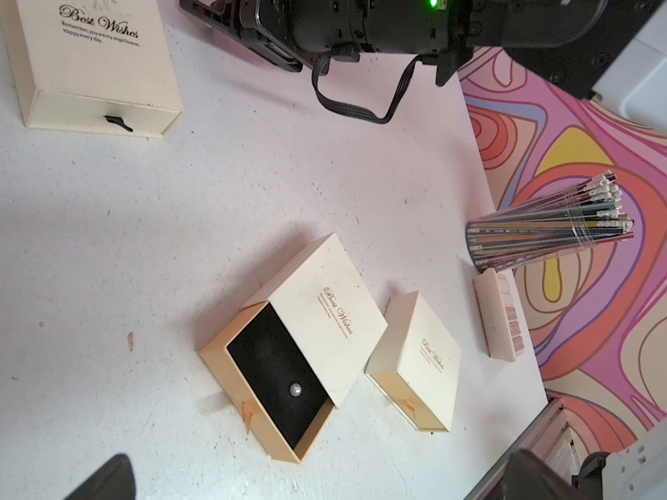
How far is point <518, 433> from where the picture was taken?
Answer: The camera is 532 mm from point <518, 433>.
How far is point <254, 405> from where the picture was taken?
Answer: The camera is 222 mm from point <254, 405>.
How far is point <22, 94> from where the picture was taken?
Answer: The camera is 190 mm from point <22, 94>.
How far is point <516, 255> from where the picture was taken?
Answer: The camera is 540 mm from point <516, 255>.
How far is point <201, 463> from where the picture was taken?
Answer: The camera is 214 mm from point <201, 463>.
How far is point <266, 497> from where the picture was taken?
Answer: The camera is 238 mm from point <266, 497>.
